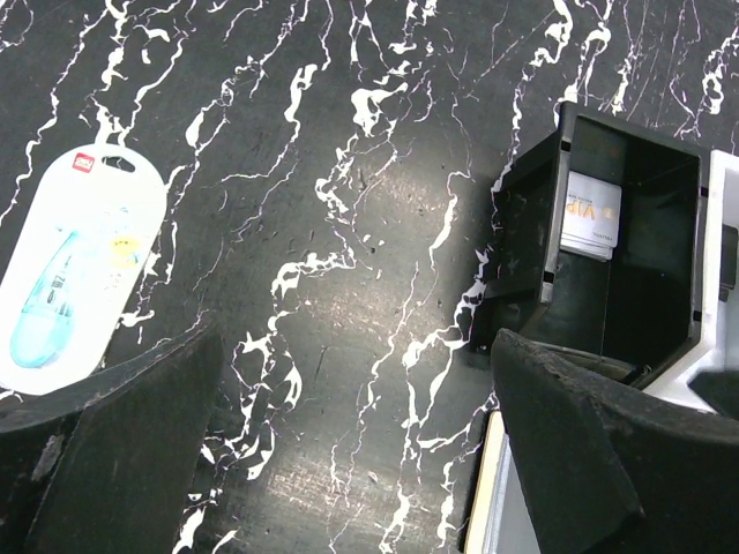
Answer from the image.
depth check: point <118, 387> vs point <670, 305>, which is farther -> Looks like point <670, 305>.
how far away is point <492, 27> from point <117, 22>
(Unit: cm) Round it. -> About 30 cm apart.
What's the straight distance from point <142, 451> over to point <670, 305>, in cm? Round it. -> approx 34 cm
